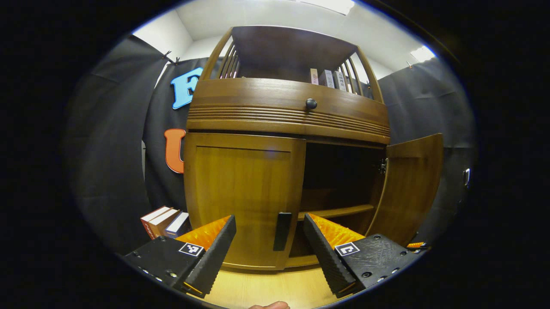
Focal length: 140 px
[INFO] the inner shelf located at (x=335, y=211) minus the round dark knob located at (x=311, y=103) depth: 2.1 inches.
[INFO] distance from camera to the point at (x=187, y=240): 2.9 inches.
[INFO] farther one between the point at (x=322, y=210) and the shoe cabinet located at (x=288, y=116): The point at (x=322, y=210).
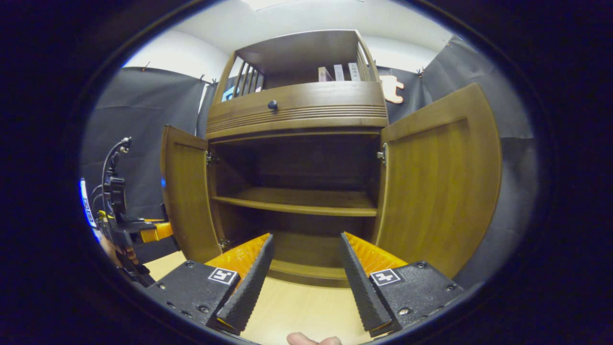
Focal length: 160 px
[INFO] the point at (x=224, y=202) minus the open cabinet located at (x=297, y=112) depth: 4.2 inches.
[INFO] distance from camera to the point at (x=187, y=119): 35.7 inches.
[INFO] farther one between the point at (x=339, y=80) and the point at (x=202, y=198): The point at (x=339, y=80).
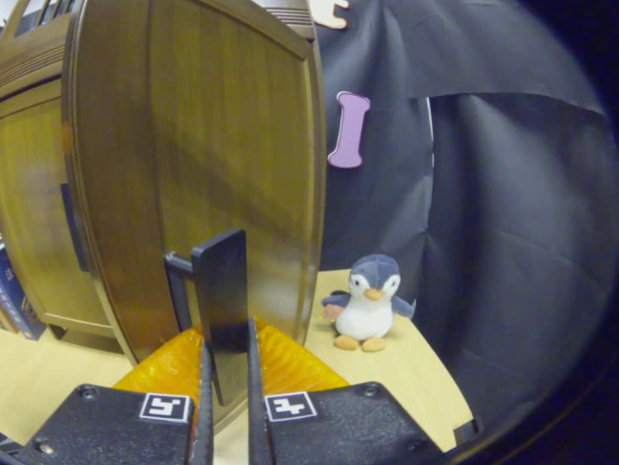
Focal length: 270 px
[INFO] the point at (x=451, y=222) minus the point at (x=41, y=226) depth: 25.6 inches.
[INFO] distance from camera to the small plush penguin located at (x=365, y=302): 21.5 inches.
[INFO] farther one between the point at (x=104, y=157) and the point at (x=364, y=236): The point at (x=364, y=236).
